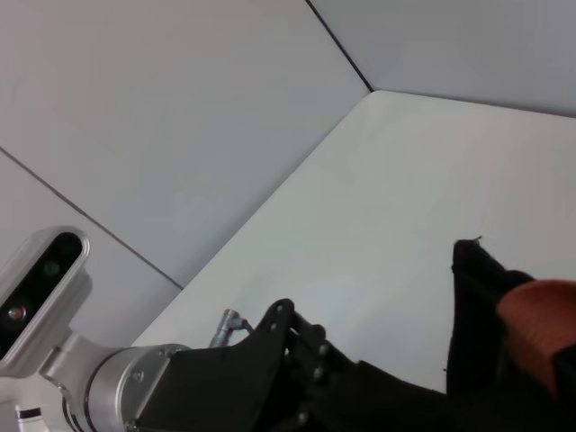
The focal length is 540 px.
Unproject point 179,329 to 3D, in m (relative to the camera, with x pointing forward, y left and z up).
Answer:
(0.704, 0.148, -0.145)

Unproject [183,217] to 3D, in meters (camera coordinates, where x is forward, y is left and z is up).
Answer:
(0.768, 0.156, 0.000)

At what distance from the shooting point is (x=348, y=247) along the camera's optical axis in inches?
23.41

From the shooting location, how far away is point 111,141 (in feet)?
2.272

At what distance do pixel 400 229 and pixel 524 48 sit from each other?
0.670 ft

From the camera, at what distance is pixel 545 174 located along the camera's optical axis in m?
0.485

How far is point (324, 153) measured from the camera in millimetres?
767

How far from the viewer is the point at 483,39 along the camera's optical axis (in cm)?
53.8

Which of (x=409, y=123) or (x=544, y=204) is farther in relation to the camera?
(x=409, y=123)

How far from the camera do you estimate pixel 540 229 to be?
45.0cm

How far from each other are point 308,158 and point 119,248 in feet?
0.956

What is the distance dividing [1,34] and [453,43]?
1.612 feet

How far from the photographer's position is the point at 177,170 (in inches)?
29.19

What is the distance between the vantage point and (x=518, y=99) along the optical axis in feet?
1.869

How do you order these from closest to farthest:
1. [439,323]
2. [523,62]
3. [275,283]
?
[439,323] < [523,62] < [275,283]

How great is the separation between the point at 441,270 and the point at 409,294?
0.116 ft

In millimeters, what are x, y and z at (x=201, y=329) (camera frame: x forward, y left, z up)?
(673, 115, -139)

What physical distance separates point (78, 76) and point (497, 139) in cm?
47.9

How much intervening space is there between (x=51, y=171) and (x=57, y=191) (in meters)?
0.026

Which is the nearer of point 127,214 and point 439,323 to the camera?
point 439,323

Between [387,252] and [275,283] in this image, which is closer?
[387,252]

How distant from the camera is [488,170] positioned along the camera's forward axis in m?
0.534

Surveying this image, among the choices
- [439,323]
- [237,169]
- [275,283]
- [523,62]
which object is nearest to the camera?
[439,323]
